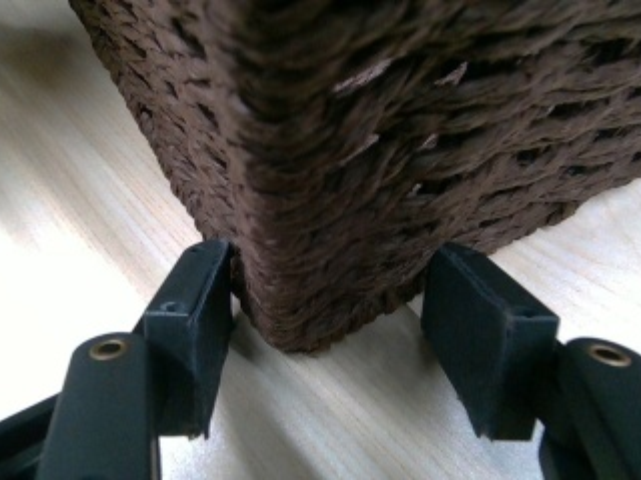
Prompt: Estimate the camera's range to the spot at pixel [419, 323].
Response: 4.1 inches

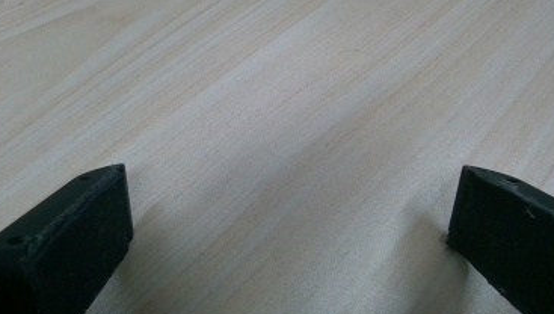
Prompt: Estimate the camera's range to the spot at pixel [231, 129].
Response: 4.5 inches

